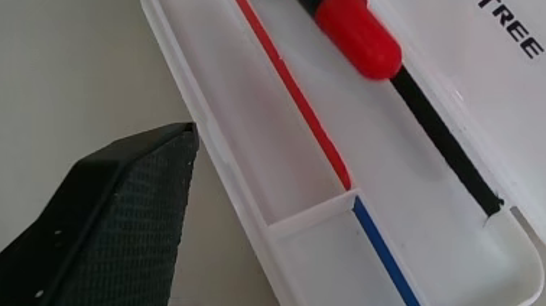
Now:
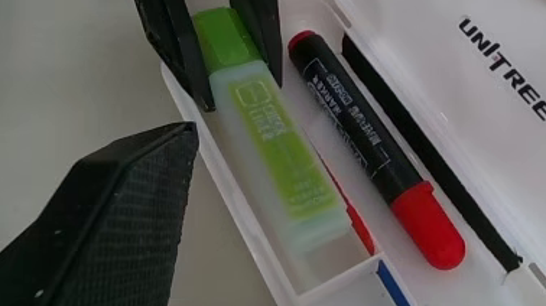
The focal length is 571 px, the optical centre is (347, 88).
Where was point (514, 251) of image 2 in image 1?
[496, 194]
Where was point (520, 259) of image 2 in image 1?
[501, 201]
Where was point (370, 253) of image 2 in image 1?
[346, 187]
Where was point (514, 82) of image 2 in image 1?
[503, 19]
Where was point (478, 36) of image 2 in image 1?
out of view
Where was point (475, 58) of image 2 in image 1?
out of view
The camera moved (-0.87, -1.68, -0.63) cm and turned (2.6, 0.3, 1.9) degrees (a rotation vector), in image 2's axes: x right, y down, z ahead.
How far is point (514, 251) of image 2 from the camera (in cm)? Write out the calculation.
Match in image 1: (496, 194)
Lens distortion: small
Corrected for the turn = (496, 194) rotated by (-2.6, -0.3, -1.9) degrees = (498, 216)
Parallax in y = 216 - 251 = -35 px
Pixels from centre = 216 - 88 = 128 px
Depth = (focal length · move down - pixels from centre · move ahead) / parallax = (571 · (-1.68) - 128 · (-0.63)) / (-35) = (-959.28 - (-80.64)) / (-35) = -878.64 / (-35) = 25.1 cm
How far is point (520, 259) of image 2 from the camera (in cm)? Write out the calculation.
Match in image 1: (501, 201)
Lens distortion: small
Corrected for the turn = (501, 201) rotated by (-2.6, -0.3, -1.9) degrees = (503, 223)
Parallax in y = 223 - 259 = -36 px
Pixels from centre = 223 - 88 = 135 px
Depth = (focal length · move down - pixels from centre · move ahead) / parallax = (571 · (-1.68) - 135 · (-0.63)) / (-36) = (-959.28 - (-85.05)) / (-36) = -874.23 / (-36) = 24.3 cm
